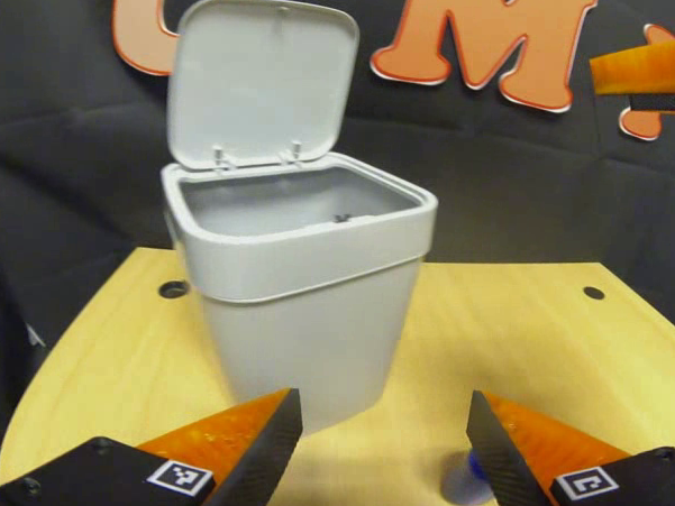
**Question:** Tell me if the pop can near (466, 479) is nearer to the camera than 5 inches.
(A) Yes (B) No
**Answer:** B

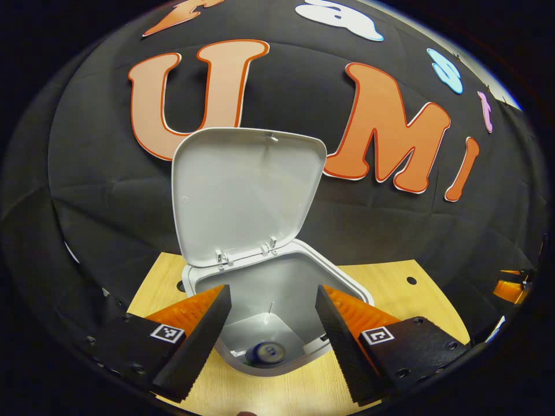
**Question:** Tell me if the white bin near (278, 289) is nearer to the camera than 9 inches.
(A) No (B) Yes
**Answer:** A

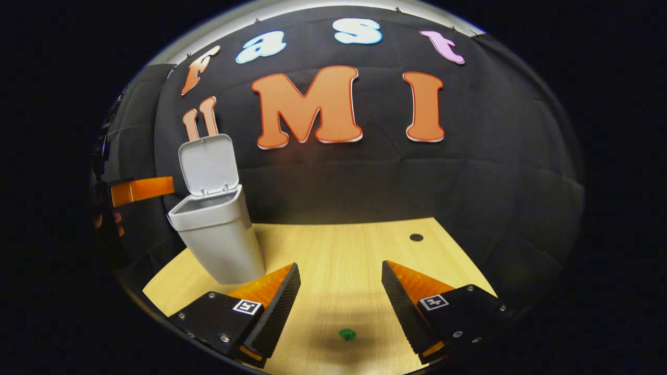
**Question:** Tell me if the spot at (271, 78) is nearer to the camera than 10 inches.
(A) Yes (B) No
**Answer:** B

